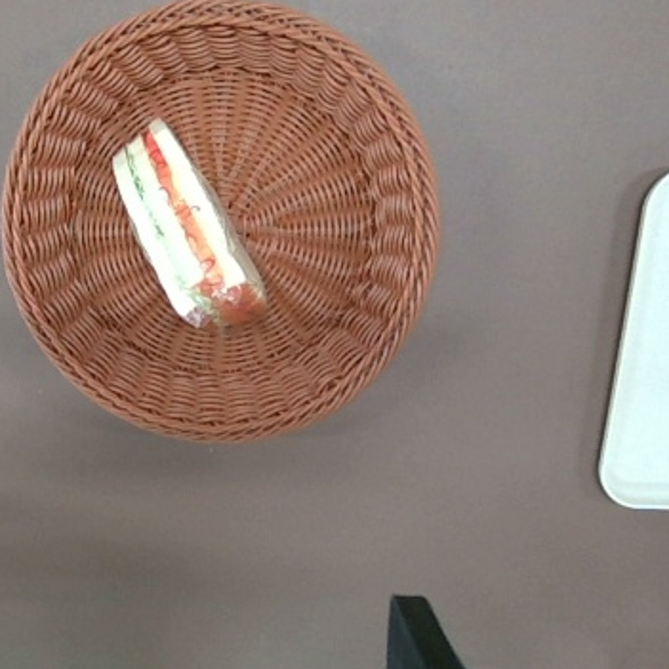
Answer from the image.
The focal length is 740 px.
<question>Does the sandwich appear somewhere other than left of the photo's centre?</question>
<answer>no</answer>
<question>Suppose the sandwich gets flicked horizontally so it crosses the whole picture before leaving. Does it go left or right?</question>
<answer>right</answer>
